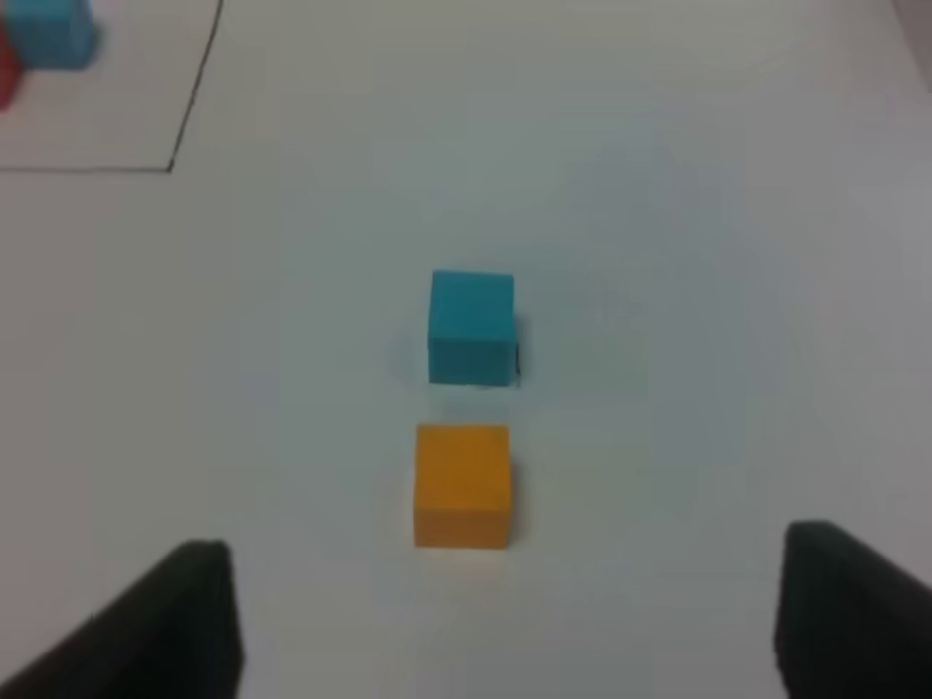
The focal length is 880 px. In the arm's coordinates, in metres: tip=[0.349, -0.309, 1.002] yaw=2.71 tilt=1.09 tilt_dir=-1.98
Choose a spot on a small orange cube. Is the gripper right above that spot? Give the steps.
Small orange cube: pixel (463, 485)
Going straight down, the gripper lands: below the picture
Gap right in the picture ~ -0.004 m
Gap up in the picture ~ 0.139 m
Picture right, in the arm's axes = (cos(yaw), sin(yaw)) = (cos(2.71), sin(2.71)) = (-0.908, 0.418)
Picture up, in the arm's axes = (-sin(yaw), cos(yaw)) = (-0.418, -0.908)
Move = gap right * picture right + gap up * picture up = -0.004 * (-0.908, 0.418) + 0.139 * (-0.418, -0.908) = (-0.054, -0.128) m
Target = tip + move = (0.349, -0.309) + (-0.054, -0.128) = (0.295, -0.437) m
Distance to move = sqrt((-0.054)**2 + (-0.128)**2) = 0.139 m
Lined up (within 0.02 m)? 0.139 >= 0.02, so no
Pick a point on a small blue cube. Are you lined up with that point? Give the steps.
Small blue cube: pixel (474, 328)
Going straight down, the gripper lands: below the picture
Gap right in the picture ~ 0.002 m
Gap up in the picture ~ 0.222 m
Picture right, in the arm's axes = (cos(yaw), sin(yaw)) = (cos(2.71), sin(2.71)) = (-0.908, 0.418)
Picture up, in the arm's axes = (-sin(yaw), cos(yaw)) = (-0.418, -0.908)
Move = gap right * picture right + gap up * picture up = 0.002 * (-0.908, 0.418) + 0.222 * (-0.418, -0.908) = (-0.095, -0.201) m
Target = tip + move = (0.349, -0.309) + (-0.095, -0.201) = (0.254, -0.510) m
Distance to move = sqrt((-0.095)**2 + (-0.201)**2) = 0.222 m
Lined up (within 0.02 m)? 0.222 >= 0.02, so no
